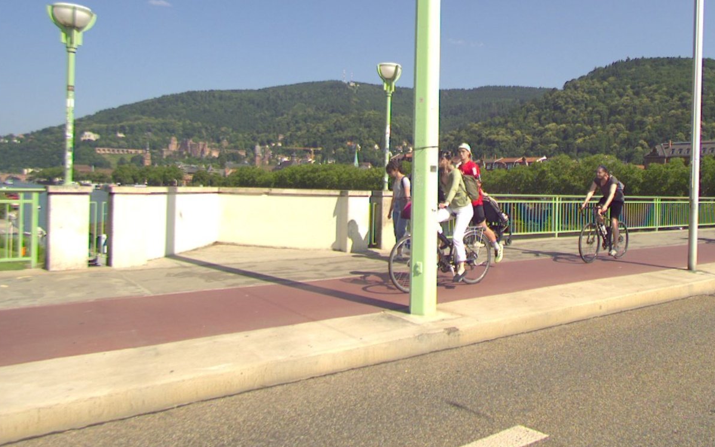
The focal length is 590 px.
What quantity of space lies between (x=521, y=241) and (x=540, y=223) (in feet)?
4.40

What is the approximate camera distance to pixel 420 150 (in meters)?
6.17

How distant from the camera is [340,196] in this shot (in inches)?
438

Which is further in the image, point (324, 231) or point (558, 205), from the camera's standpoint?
point (558, 205)

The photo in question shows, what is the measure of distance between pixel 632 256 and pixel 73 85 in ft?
32.2

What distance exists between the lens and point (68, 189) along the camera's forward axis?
853 cm

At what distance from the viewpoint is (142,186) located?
29.7 feet

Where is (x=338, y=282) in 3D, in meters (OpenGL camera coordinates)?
(-0.21, -0.73, -7.86)

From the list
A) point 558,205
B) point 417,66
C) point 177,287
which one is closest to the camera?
point 417,66

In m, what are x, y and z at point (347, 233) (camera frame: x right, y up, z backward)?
(-0.14, -0.16, -10.96)

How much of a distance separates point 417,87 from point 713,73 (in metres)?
6.59

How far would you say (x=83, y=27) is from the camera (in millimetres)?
8649

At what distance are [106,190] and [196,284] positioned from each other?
2345mm

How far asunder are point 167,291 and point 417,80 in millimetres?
3702

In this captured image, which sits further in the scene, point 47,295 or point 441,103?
point 47,295

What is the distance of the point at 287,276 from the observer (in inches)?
323

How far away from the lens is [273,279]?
8.05 metres

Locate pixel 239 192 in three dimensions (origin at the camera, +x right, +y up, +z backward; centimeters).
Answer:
(-219, 58, -1158)

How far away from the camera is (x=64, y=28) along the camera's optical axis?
851 cm

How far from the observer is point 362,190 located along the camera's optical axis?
11.0 m

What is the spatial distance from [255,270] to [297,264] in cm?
86

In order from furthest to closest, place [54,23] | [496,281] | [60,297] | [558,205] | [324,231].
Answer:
1. [558,205]
2. [324,231]
3. [54,23]
4. [496,281]
5. [60,297]
